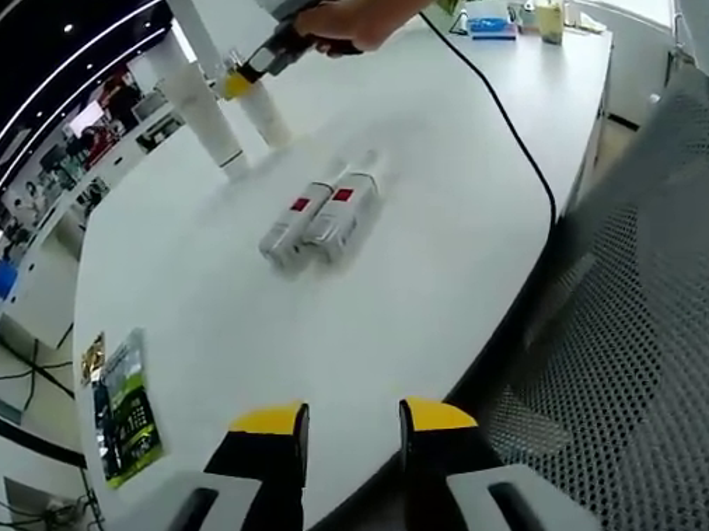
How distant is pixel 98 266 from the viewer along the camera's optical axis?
422 mm

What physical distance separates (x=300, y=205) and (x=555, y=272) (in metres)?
0.217

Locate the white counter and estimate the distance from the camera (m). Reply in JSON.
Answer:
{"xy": [447, 194], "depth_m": 0.252}

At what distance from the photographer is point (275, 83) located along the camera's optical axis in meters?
0.779

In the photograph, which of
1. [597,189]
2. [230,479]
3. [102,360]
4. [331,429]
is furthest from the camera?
[102,360]

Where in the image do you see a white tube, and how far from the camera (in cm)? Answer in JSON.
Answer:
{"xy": [202, 115], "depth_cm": 31.2}

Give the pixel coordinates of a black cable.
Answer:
(505,115)

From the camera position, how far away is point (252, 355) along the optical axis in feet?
0.685

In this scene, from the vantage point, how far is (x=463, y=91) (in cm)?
38.4

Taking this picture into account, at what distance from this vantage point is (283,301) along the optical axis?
0.758 feet

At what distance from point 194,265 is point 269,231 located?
12.4cm

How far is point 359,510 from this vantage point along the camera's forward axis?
12.8 centimetres

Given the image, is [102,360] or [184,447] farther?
[102,360]

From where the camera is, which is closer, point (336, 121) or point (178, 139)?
point (336, 121)

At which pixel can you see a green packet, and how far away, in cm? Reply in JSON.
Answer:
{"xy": [125, 404], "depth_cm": 20.7}

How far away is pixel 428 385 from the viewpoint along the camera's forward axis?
0.161m

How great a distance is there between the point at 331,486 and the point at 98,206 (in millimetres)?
1136

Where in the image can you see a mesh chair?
[671,334]

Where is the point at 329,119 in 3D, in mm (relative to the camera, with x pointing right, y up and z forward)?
(-38, 233, 431)

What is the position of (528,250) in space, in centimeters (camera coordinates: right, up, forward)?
(13.0, 1.2, 19.3)

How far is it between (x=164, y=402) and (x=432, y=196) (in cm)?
30.4

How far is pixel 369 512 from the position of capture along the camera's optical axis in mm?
126
